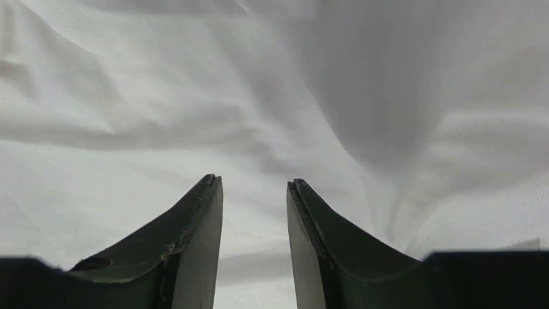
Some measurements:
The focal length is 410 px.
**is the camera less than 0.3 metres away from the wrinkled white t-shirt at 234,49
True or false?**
True.

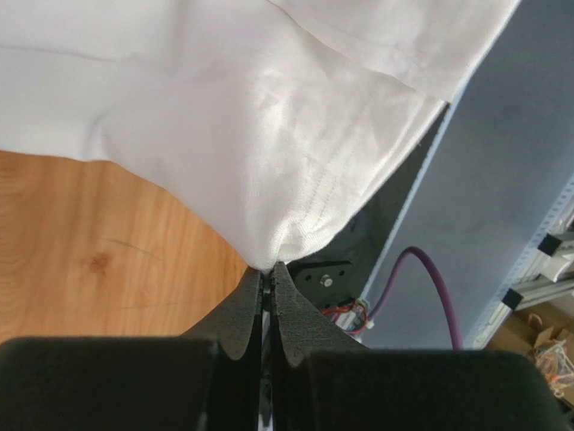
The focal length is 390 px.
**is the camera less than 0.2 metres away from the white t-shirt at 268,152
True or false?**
True.

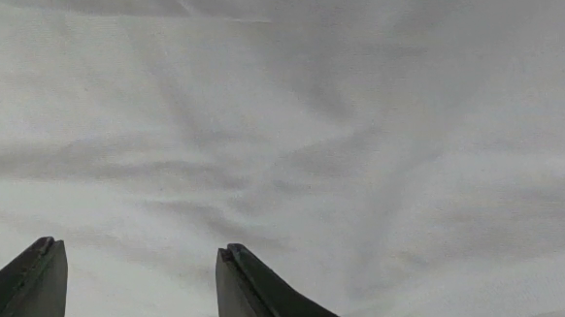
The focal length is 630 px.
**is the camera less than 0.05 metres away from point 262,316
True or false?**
False.

